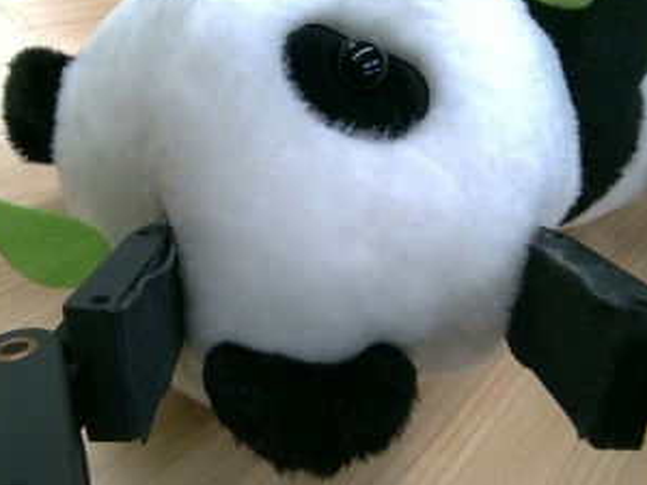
<question>Judge whether the green felt leaf seen at column 37, row 240 lies more than 4 in away from the camera. (yes/no)</question>
<answer>Yes.</answer>
<question>At what distance from the camera does the surface at column 205, row 59 appear (inches)? Just the number.</question>
<answer>3.4</answer>
<question>Measure how far the surface at column 587, row 402 and the green felt leaf seen at column 37, row 240 are from each other. Measure in inches. Just the number.</question>
<answer>5.6</answer>
